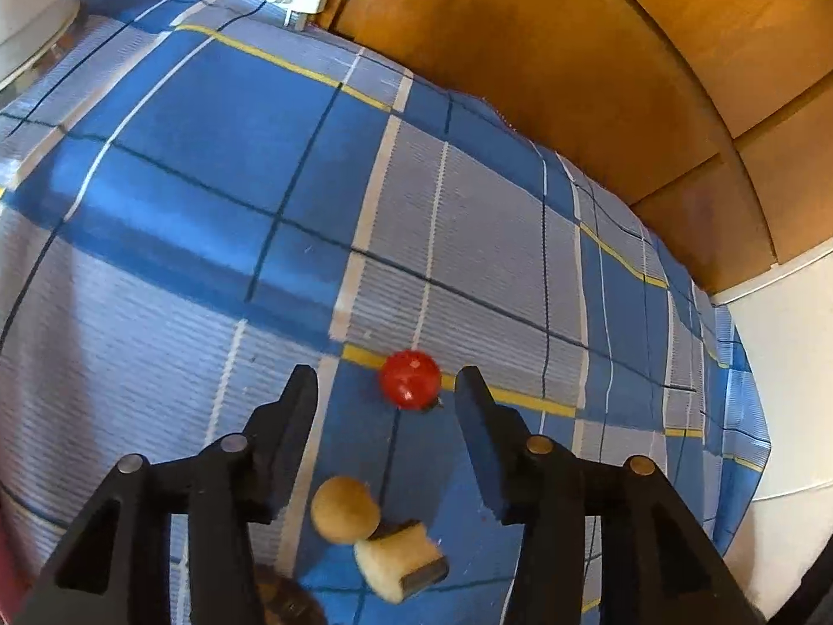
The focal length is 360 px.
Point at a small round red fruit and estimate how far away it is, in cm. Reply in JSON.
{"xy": [411, 379], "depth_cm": 14.4}
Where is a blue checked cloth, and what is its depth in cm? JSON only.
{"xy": [209, 205], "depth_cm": 14.2}
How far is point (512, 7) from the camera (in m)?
0.200
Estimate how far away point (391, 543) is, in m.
0.110
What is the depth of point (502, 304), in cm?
20.2
